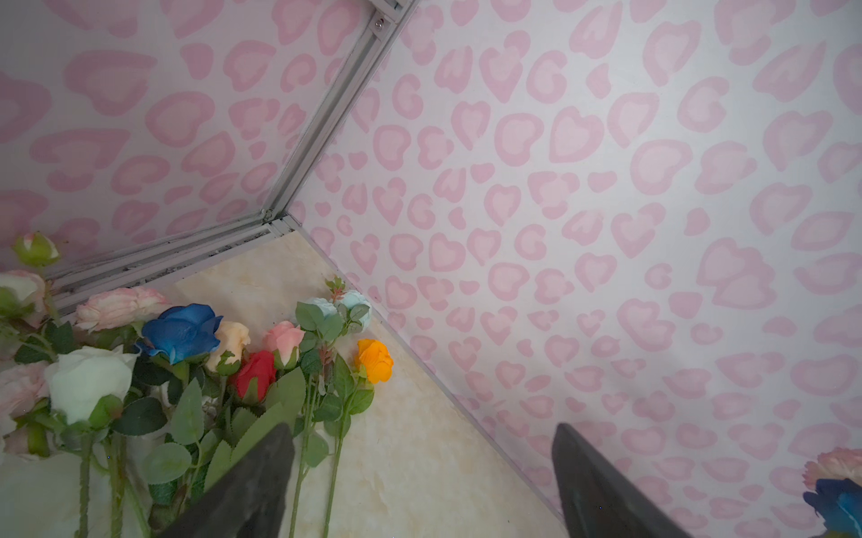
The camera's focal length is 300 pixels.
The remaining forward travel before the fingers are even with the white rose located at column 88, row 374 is 4.5 inches.
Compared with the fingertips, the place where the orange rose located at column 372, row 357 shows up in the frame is higher.
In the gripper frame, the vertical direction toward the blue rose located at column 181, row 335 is down.
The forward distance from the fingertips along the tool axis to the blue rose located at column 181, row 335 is 6.6 inches.
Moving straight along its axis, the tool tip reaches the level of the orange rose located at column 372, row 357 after 12.5 inches.
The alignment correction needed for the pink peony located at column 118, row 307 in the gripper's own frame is 10.8 inches to the left and 2.6 inches down.
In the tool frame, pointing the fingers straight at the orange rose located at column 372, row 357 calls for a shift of 2.8 inches to the left and 9.9 inches down.
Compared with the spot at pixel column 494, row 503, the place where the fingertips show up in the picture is higher.
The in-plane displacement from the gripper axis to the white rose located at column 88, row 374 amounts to 9.9 inches to the left and 3.3 inches down.
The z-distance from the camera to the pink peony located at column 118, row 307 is 10.9 inches.
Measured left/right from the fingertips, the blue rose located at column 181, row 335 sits 8.7 inches to the left.
